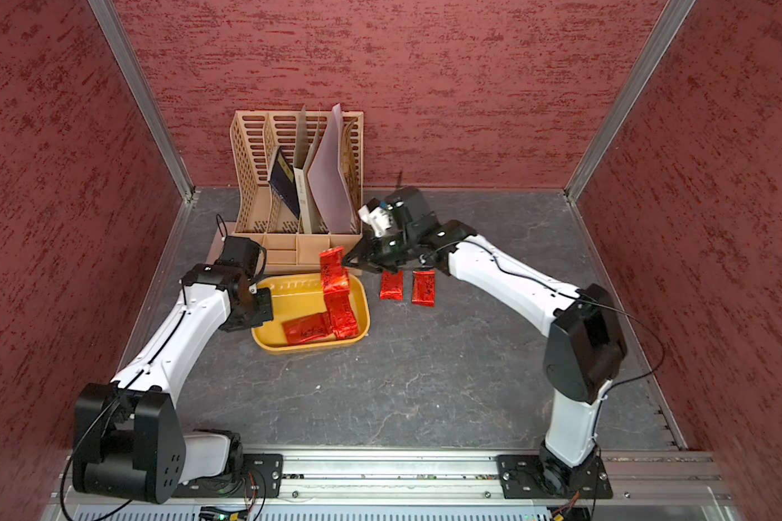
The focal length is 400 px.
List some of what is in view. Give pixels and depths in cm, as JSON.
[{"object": "aluminium base rail", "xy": [389, 510], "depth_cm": 74.4}, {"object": "purple folder", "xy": [327, 178], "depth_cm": 96.7}, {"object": "dark blue book", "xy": [283, 178], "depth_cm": 101.6}]
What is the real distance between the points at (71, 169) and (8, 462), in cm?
50.5
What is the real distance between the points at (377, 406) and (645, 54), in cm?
98.1
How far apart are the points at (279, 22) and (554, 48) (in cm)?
62.6
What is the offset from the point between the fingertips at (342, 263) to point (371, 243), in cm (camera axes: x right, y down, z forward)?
5.8, -4.4, -7.6
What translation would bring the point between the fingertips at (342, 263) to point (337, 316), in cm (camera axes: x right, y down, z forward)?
-1.3, 12.3, 6.7
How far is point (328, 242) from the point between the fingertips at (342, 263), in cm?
18.1
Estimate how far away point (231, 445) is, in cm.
66.2
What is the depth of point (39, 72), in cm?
70.1
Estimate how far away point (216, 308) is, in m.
0.561
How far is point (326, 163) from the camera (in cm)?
95.8
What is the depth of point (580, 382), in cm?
49.0
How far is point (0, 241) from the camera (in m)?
0.626
